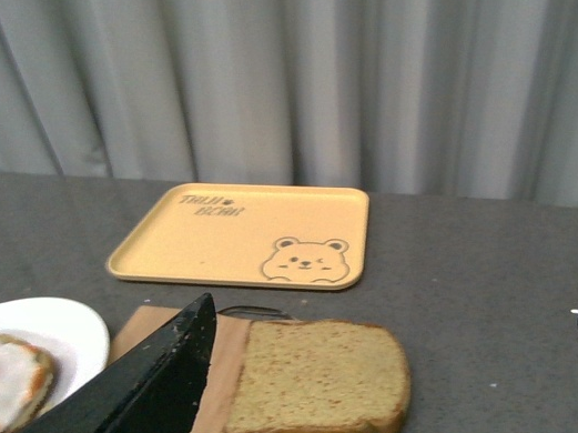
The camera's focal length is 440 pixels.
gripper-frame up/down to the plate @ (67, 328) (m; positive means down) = 0.246
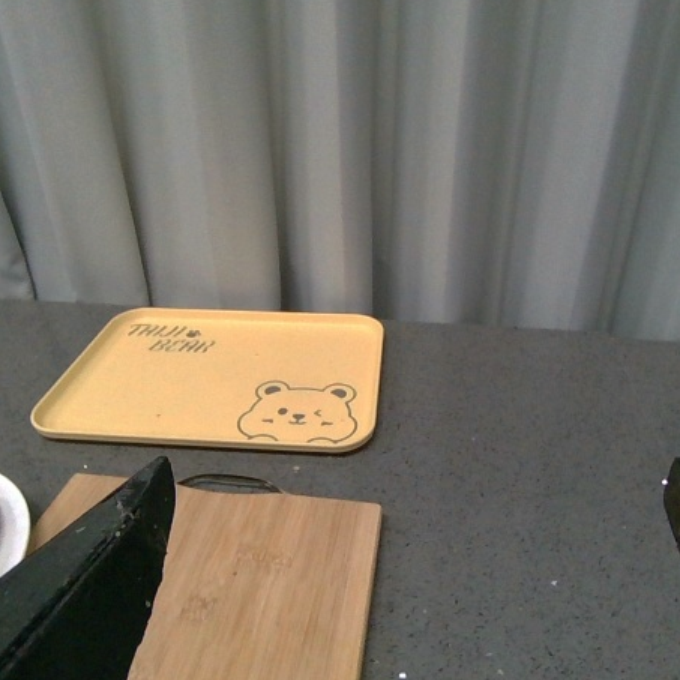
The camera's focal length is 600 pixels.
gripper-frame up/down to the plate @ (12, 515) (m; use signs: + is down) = 0.242
